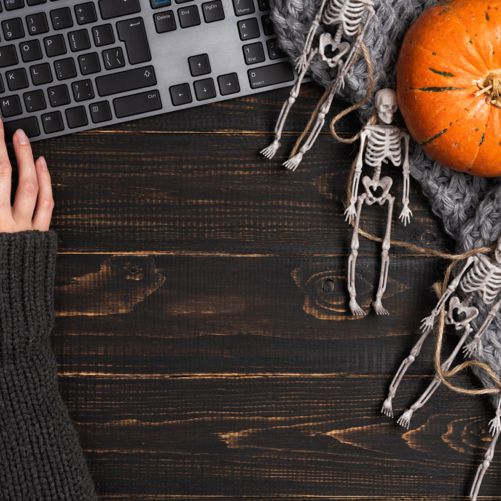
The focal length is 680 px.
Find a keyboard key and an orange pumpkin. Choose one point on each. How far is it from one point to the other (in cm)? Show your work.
Keyboard key: at (125, 81), depth ≈ 56.3 cm
Orange pumpkin: at (491, 79), depth ≈ 50.1 cm
Difference in the image plane ≈ 27.7 cm
Depth difference = 56.3 − 50.1 = 6.2 cm
Distance = √(difference in the image plane² + depth difference²) = √(27.7² + 6.2²) = 28.4 cm
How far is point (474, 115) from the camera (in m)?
0.505
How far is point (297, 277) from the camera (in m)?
0.600
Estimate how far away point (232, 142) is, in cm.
59.5
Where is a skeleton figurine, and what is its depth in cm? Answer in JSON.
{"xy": [374, 158], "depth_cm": 57.9}
